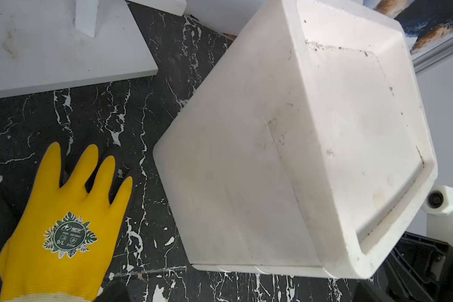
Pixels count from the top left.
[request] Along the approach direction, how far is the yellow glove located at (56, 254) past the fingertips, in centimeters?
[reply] 10.8
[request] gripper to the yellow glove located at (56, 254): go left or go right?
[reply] left
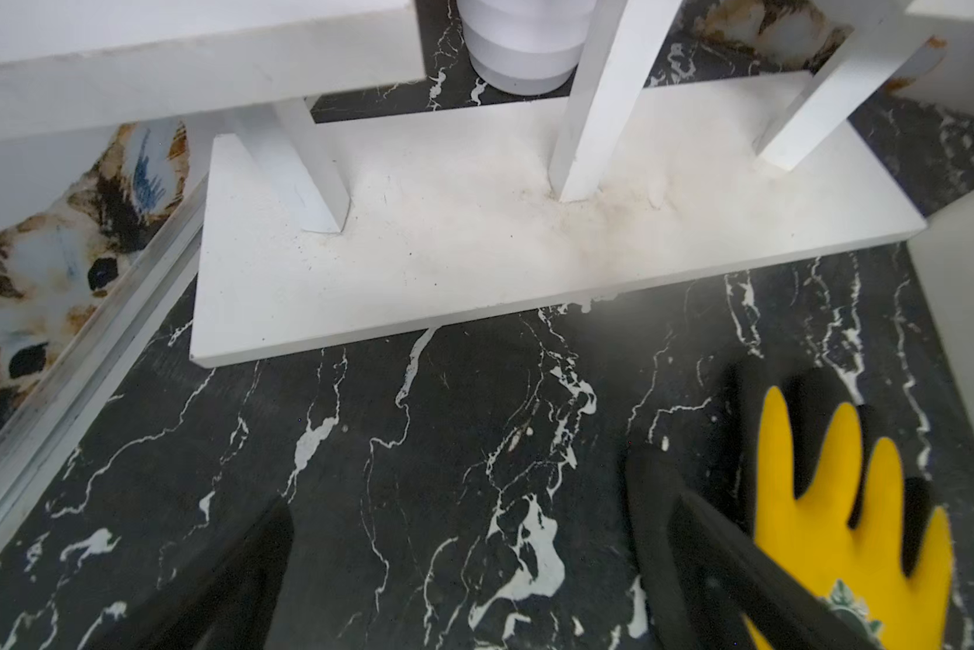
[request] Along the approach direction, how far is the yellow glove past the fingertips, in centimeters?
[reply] 3.9
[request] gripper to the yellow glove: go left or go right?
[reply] right
